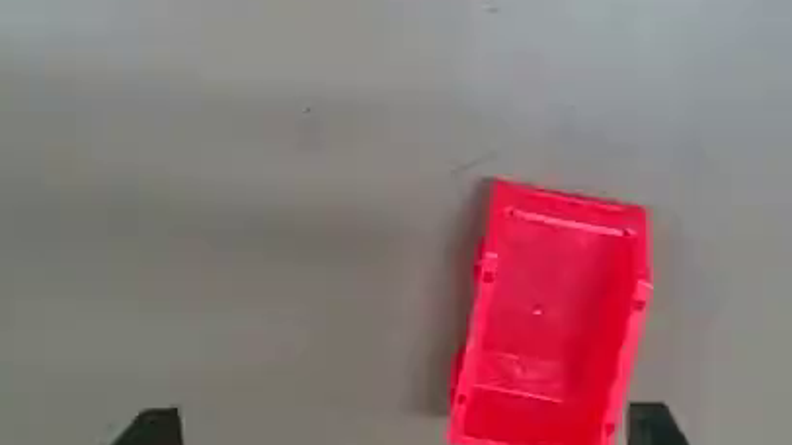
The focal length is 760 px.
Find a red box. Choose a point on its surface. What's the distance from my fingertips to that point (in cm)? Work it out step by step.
Where the fingertips would meet: pixel (411, 410), depth ≈ 15.6 cm
Red box: pixel (560, 274), depth ≈ 55.9 cm
Ahead = object depth - fingertip depth = 55.9 - 15.6 = 40.3 cm
Right of the fingertips ≈ 8.8 cm
Down from the fingertips ≈ 4.0 cm
Total distance = sqrt(ahead^2 + right^2 + down^2) = sqrt(40.3^2 + 8.8^2 + 4.0^2) = 41.4 cm
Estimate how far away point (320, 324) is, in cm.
58.0
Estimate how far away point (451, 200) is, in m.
0.563
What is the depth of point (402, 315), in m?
0.578
